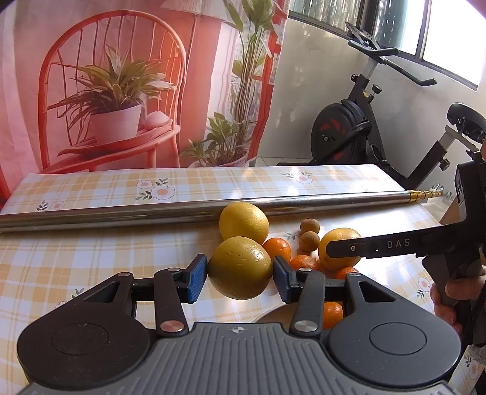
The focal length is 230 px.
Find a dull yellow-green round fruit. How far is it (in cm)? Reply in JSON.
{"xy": [241, 267], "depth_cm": 13.4}
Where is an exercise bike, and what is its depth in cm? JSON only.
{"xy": [349, 128], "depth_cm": 109.4}
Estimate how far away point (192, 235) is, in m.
0.282
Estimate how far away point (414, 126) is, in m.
0.950
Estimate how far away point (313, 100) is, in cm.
137.6
